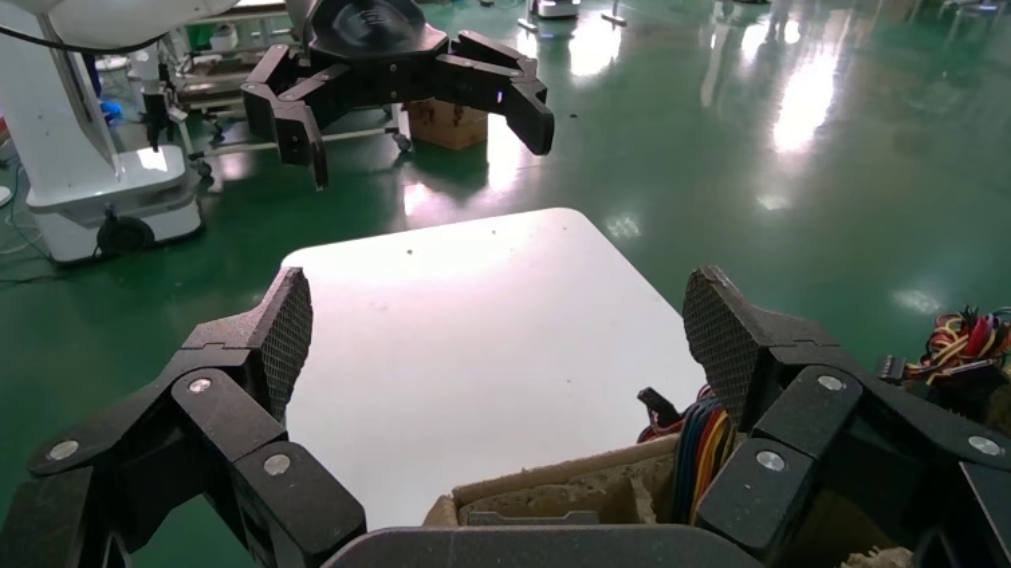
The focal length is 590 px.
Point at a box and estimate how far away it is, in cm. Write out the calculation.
Location: (447, 125)
Endpoints: (409, 116), (487, 135)
Size in the image = √((487 − 409)² + (135 − 116)²) = 80 px
Physical size ≈ 41.8 cm
Distance from the camera = focal length × physical size ÷ size in the image = 590 × 41.8 ÷ 80 = 308.3 cm
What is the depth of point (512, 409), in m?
0.734
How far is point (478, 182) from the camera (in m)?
2.710
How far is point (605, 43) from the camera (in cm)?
475.0
